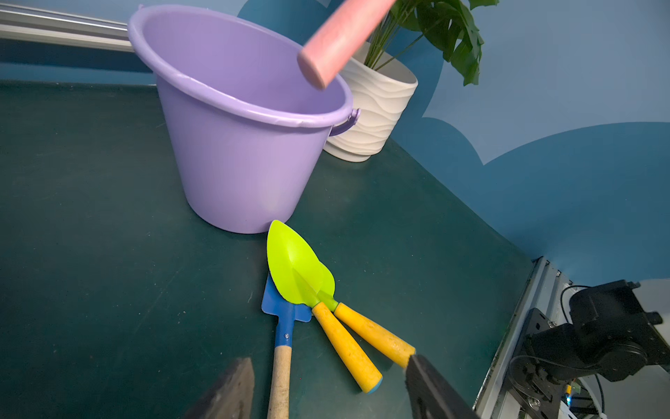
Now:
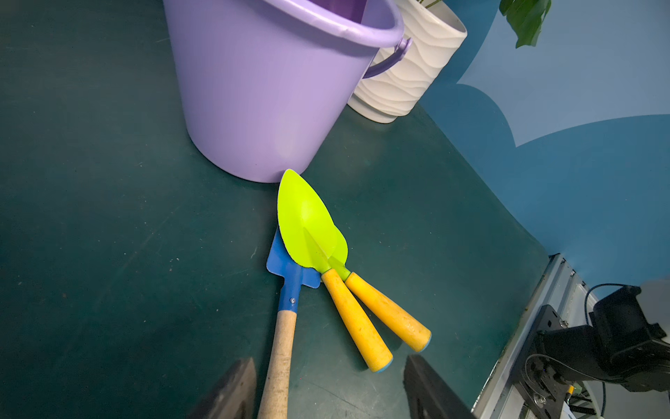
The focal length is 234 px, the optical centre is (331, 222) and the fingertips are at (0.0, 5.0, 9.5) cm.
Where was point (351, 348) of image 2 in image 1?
[344, 373]
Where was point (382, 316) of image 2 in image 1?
[370, 340]
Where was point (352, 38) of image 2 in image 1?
[308, 126]
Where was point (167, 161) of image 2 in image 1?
[171, 228]
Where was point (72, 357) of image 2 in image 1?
[100, 410]
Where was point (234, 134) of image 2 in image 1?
[225, 199]
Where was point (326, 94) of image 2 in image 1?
[296, 162]
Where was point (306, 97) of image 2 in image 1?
[280, 166]
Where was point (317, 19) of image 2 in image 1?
[278, 120]
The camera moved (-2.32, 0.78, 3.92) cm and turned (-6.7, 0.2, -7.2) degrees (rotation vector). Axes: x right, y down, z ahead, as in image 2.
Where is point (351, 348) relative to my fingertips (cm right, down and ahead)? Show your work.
In image 1: (344, 373)
Lens distortion: small, but non-square pixels can throw off triangulation
Depth: about 22.9 cm
Right of the camera: about 1.9 cm
Down from the camera: about 11.4 cm
Offset = (right, down, depth) - fingertips = (1.9, 11.4, 22.9) - (0.0, 5.0, 9.5) = (1.9, 6.4, 13.4) cm
Between the fingers? no
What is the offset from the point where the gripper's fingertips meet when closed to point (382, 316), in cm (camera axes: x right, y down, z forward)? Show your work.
In image 1: (370, 340)
Lens distortion: small
Without the rotation = (370, 340) rotated by (6.7, -0.2, 7.2) degrees = (355, 311)
Shift in x = 355 - 382 = -27 px
Pixels from centre = 355 - 331 = 24 px
Depth = (focal length * move right - pixels from centre * move ahead) / shift = (234 * (-2.32) - 24 * 3.92) / (-27) = (-542.88 - 94.08) / (-27) = -636.96 / (-27) = 23.6 cm
Right of the camera: about 5.2 cm
Down from the camera: about 8.8 cm
Offset = (right, down, depth) - fingertips = (5.2, 8.8, 23.6) - (0.0, 5.0, 9.5) = (5.2, 3.8, 14.1) cm
Between the fingers? no
